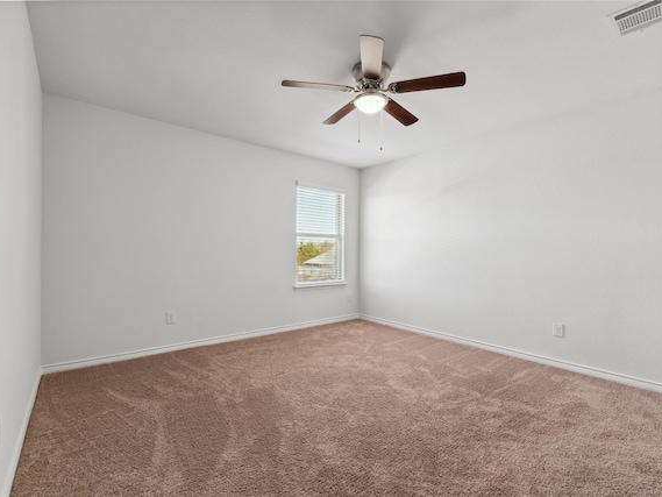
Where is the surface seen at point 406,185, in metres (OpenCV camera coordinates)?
(1.05, -0.87, 4.69)

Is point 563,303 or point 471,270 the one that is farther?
point 471,270

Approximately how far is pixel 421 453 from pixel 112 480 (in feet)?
5.07

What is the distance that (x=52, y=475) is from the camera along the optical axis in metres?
1.69

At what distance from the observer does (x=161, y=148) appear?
11.8 feet

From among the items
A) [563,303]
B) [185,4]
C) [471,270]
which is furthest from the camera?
[471,270]

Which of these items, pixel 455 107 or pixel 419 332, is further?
pixel 419 332

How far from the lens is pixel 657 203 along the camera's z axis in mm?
2672

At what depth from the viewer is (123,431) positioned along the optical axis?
2080 millimetres

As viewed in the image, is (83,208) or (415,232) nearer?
(83,208)

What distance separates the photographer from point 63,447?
1.92 metres

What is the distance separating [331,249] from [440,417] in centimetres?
320

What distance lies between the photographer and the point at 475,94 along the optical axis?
2.84 metres

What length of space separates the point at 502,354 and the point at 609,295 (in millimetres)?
1159

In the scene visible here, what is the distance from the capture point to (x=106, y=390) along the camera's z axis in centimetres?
265

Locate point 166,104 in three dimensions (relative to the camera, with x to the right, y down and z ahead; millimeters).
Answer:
(-1496, -1319, 3159)

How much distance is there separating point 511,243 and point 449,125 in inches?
55.4

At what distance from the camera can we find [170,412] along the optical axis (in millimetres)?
2309

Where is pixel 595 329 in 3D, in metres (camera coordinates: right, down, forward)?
(2.36, 0.73, 2.99)

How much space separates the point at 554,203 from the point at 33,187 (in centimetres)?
435

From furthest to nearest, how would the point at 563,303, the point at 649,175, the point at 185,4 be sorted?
the point at 563,303, the point at 649,175, the point at 185,4

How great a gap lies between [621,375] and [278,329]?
3.54 meters

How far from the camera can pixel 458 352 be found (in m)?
3.66
